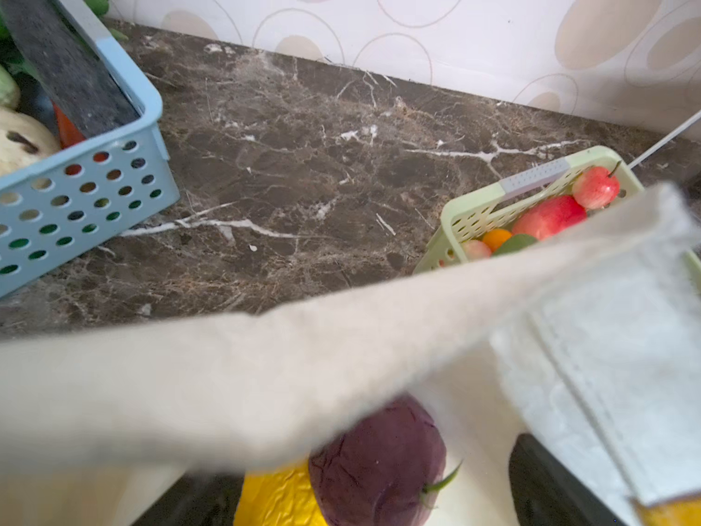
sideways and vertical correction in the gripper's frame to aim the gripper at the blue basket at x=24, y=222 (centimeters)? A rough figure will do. The gripper should go 19 centimeters to the left and 4 centimeters up.
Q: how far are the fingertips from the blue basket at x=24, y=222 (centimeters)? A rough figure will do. About 22 centimeters straight-line.
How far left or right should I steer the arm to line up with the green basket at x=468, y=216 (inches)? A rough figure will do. 3 inches to the right or so.
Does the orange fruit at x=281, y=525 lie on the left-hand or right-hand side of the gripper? Left, that's it.
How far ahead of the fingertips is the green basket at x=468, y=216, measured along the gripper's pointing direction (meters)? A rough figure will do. It's 0.16 meters.
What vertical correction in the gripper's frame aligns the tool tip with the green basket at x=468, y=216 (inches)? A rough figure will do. The gripper should go 1 inch up.
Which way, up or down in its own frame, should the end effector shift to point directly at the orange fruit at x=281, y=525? You'd move down.
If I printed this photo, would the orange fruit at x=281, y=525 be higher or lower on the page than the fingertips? In the photo, the orange fruit at x=281, y=525 appears lower than the fingertips.
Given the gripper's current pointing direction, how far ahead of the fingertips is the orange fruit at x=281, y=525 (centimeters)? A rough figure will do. Around 2 centimeters forward.
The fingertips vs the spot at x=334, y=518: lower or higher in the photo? The fingertips are higher in the photo.
